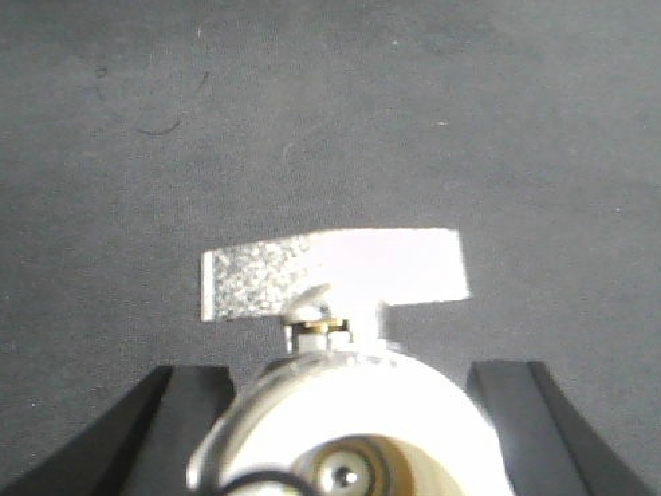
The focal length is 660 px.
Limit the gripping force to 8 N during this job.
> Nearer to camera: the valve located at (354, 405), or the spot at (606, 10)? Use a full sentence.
Between the spot at (606, 10) and the valve located at (354, 405), the nearer to the camera turns out to be the valve located at (354, 405).
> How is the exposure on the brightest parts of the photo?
Overexposed, with washed-out highlights
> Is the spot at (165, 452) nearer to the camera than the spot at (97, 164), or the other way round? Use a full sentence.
In this photo, of the spot at (97, 164) and the spot at (165, 452), the one closer to the camera is the spot at (165, 452).
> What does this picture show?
A shiny metal fitting that looks like a valve or tap, with a flat handle, is seen up close between two dark, blurry gripper fingers over a dark grey surface.
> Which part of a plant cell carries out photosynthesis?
The chloroplast
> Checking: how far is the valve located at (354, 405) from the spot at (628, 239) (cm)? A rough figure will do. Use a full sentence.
Measured point to point, the valve located at (354, 405) and the spot at (628, 239) are 54 cm apart.
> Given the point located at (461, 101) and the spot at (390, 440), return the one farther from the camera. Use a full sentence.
Comparing the point located at (461, 101) with the spot at (390, 440), the object at greater depth is the point located at (461, 101).
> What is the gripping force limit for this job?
The gripping force limit is 8 N.
